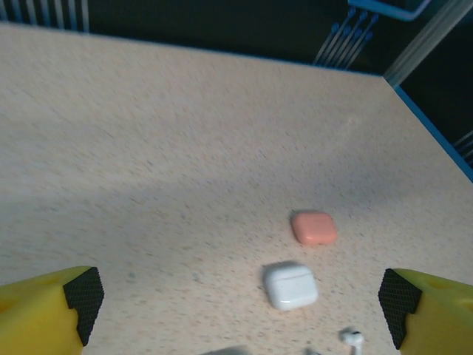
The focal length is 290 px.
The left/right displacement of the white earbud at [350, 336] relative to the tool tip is 12.0 centimetres to the right.
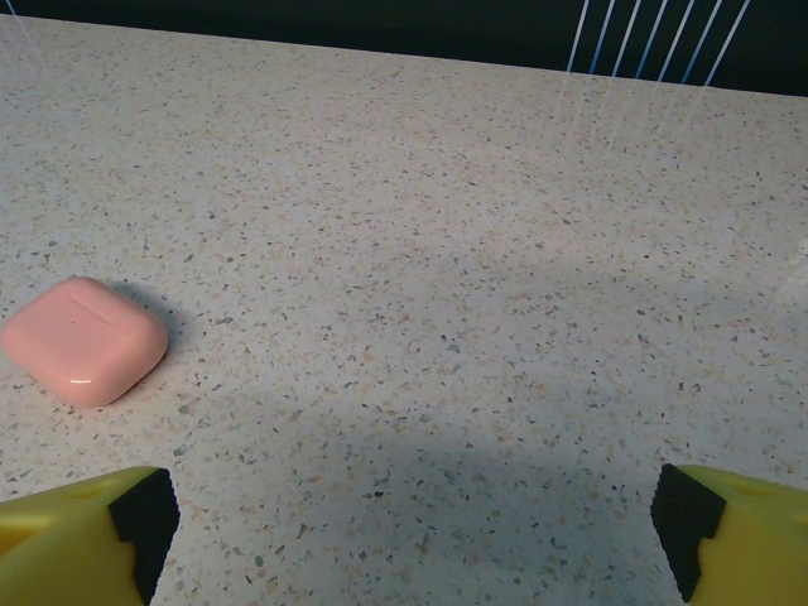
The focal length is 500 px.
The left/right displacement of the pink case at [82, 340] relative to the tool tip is 12.4 centimetres to the left.
